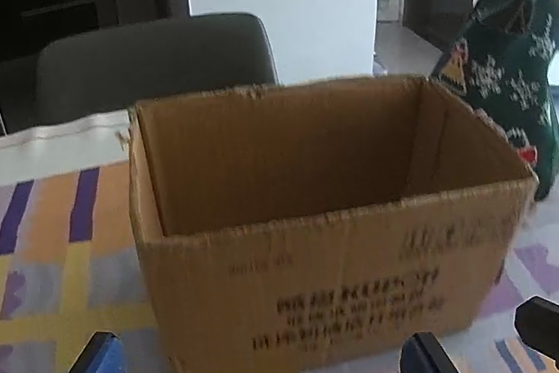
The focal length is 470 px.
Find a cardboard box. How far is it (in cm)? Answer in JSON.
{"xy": [316, 224], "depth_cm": 21.9}
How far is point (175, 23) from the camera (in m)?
0.657
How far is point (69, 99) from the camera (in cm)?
64.3
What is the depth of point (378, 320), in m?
0.289
